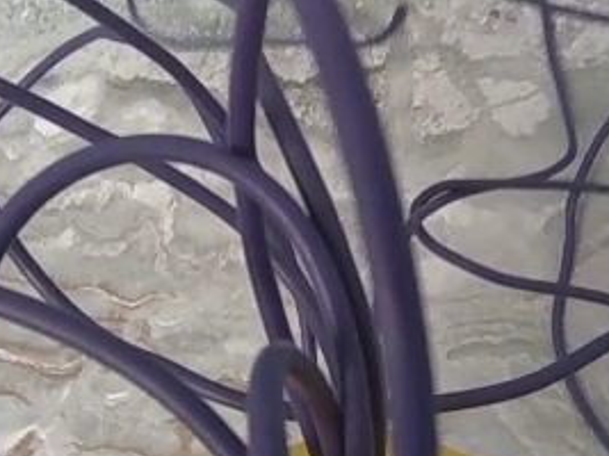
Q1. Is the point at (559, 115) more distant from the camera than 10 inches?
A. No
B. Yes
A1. A.

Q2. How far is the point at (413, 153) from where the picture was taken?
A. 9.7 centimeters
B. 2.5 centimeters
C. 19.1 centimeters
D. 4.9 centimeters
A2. C.

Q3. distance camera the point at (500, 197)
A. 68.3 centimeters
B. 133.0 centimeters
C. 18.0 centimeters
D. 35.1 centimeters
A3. C.

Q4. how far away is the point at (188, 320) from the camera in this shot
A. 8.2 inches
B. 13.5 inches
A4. A.

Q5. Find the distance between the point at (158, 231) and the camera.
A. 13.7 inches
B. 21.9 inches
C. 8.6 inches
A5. C.

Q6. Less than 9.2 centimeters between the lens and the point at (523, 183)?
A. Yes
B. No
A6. B.

